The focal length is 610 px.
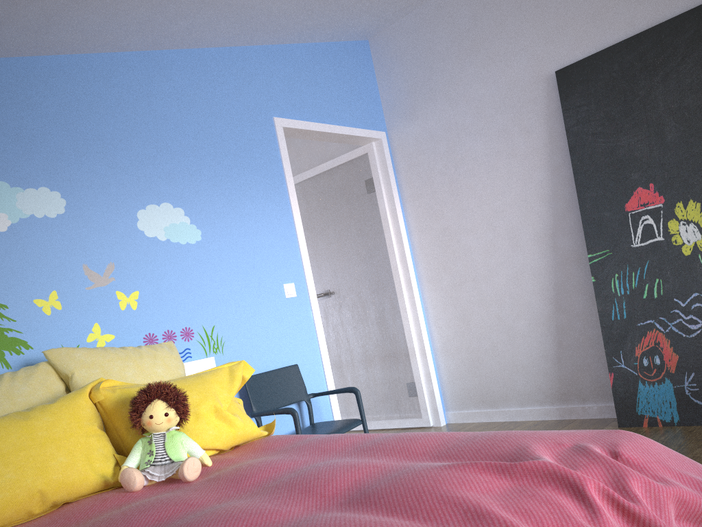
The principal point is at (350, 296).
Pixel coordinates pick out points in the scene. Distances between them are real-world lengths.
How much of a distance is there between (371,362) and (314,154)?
5.74 ft

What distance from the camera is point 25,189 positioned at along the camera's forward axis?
2557 mm

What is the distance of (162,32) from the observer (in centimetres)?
294

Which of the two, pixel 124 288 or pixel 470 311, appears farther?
pixel 470 311

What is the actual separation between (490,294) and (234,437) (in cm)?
227

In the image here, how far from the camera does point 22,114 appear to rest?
8.54 feet

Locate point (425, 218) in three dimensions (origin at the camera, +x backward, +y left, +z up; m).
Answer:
(-4.25, -0.52, 0.55)

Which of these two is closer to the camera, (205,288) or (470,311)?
(205,288)

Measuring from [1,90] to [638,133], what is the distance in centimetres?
303

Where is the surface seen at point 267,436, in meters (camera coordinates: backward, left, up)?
(-2.38, 0.33, -0.55)

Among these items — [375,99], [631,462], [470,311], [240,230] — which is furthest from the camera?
[375,99]

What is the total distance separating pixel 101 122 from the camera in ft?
9.35

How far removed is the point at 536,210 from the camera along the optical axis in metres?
3.68

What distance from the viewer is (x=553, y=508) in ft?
3.77

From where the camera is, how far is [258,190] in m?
3.45

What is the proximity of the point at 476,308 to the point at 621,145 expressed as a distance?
1344 millimetres

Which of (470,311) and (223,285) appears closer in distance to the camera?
(223,285)

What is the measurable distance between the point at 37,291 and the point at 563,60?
3.00m

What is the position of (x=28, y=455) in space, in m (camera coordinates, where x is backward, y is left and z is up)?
(-1.77, 0.94, -0.46)

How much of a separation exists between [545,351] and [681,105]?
154 cm

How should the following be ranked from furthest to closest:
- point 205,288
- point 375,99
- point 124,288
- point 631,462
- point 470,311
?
point 375,99, point 470,311, point 205,288, point 124,288, point 631,462

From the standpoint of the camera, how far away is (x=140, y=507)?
158 cm

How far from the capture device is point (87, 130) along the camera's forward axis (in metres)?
2.80
